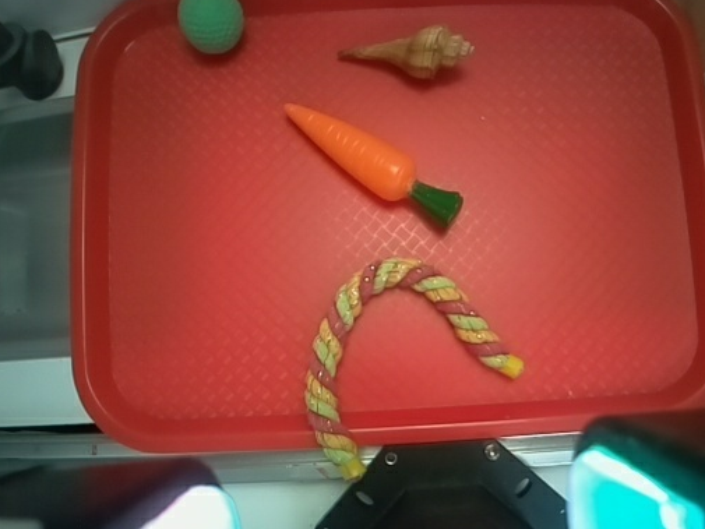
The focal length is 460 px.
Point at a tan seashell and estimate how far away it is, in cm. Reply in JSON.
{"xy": [413, 48], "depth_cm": 27.1}
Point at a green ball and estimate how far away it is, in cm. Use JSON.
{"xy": [210, 17], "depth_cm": 26.6}
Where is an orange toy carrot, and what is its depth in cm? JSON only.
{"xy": [366, 159], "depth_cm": 27.5}
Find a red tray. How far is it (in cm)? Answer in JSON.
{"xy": [683, 233], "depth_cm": 28.8}
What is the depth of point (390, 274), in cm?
27.5
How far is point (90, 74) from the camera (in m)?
0.280
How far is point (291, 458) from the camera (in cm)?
27.9
